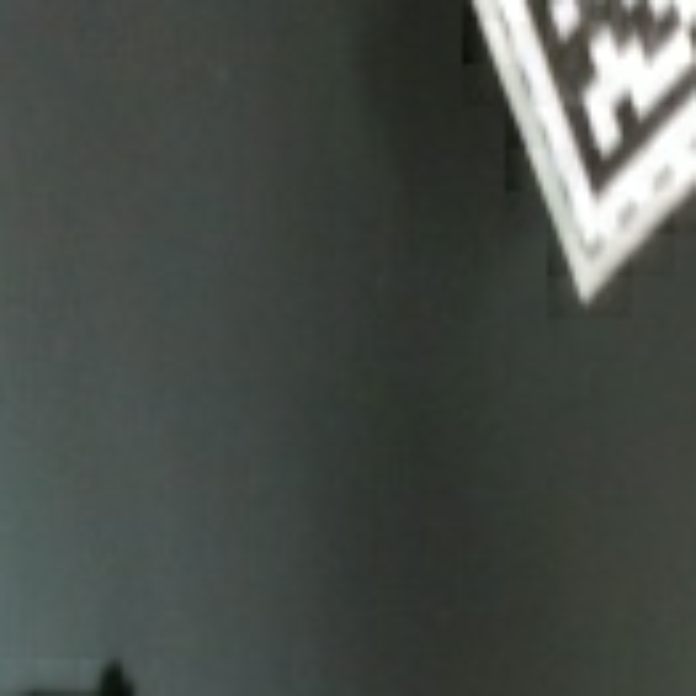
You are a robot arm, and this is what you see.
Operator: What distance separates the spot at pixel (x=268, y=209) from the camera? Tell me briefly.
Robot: Approximately 13.9 centimeters.
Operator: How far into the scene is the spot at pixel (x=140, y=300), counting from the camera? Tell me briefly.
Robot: Roughly 14.4 centimeters.
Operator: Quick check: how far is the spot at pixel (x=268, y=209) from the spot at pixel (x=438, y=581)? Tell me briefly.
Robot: Roughly 4.6 centimeters.
